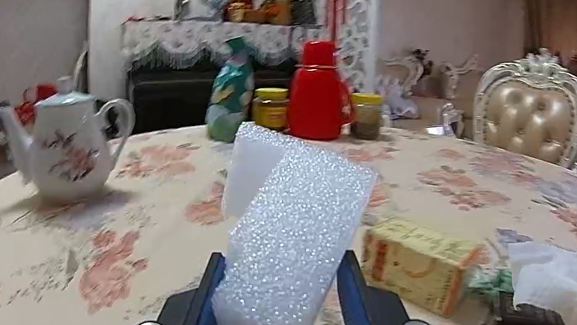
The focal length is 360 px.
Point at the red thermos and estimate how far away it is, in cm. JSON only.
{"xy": [318, 91], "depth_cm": 85.2}
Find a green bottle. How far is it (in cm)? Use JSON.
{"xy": [229, 91], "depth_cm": 79.6}
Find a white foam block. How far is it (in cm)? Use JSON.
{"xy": [294, 234], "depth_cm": 11.2}
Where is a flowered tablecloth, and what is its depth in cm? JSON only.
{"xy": [49, 258], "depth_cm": 31.5}
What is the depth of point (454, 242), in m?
0.294
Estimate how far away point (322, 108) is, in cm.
86.0
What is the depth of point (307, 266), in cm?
10.5
